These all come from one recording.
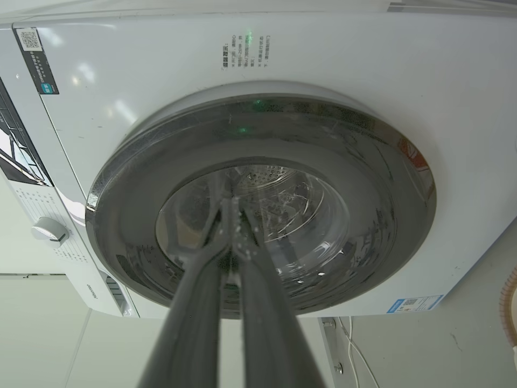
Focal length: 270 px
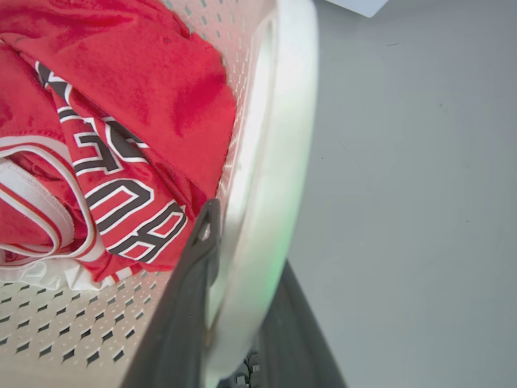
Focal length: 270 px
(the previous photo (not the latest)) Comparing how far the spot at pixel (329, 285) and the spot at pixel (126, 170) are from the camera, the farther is the spot at pixel (329, 285).
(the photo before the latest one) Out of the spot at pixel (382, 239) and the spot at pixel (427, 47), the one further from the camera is the spot at pixel (382, 239).
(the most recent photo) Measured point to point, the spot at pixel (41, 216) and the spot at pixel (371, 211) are 425 mm apart.
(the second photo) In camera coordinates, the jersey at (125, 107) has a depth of 148 mm.
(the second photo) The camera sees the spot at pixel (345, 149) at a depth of 436 mm.
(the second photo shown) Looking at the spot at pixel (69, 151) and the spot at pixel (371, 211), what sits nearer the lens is the spot at pixel (69, 151).
